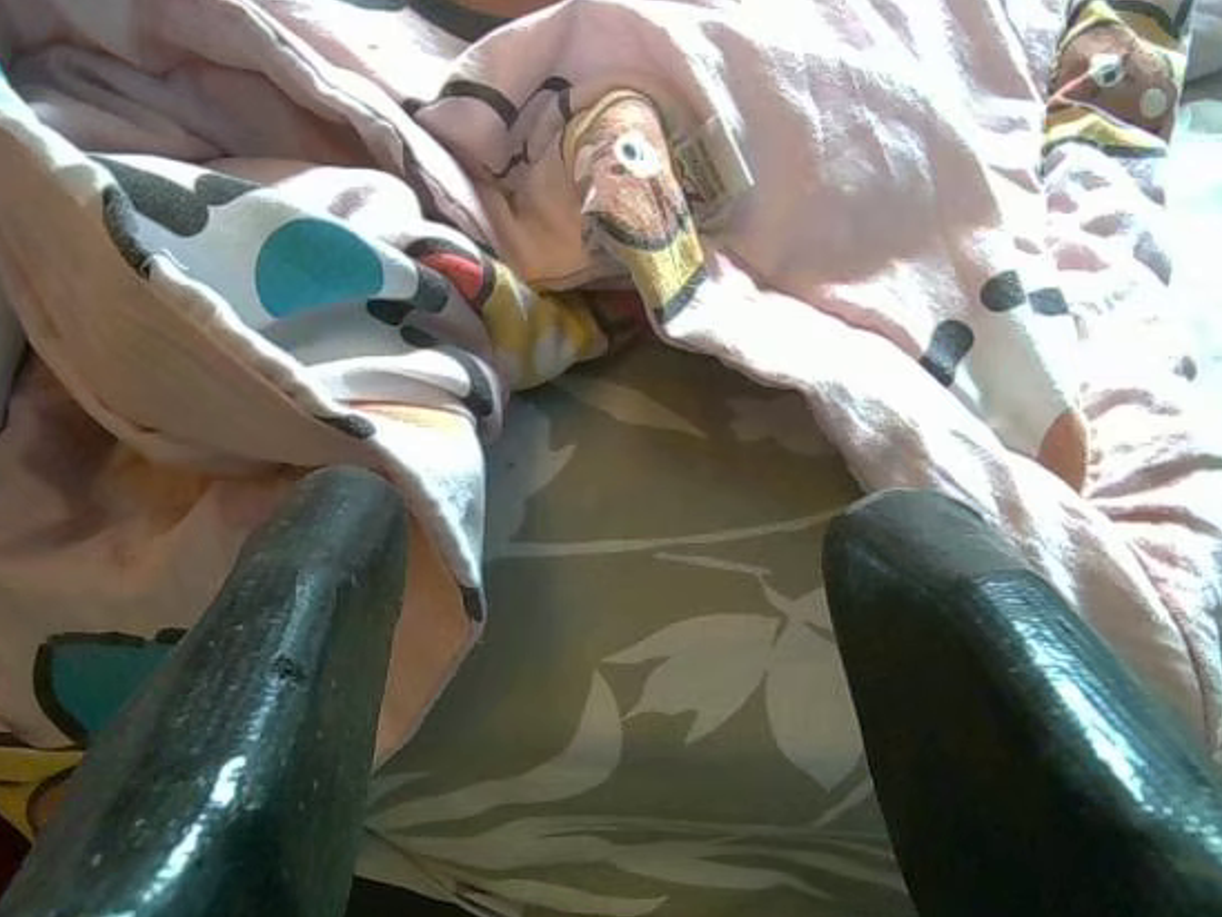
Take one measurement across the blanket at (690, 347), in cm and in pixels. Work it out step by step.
Actual size ≈ 34.6 cm
Edge pixels: (18, 386), (1182, 319)
Size in the image = √((1182 − 18)² + (386 − 319)²) = 1166 px
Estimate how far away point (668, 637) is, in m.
0.251
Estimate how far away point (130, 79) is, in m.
0.226
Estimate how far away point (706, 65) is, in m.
0.231
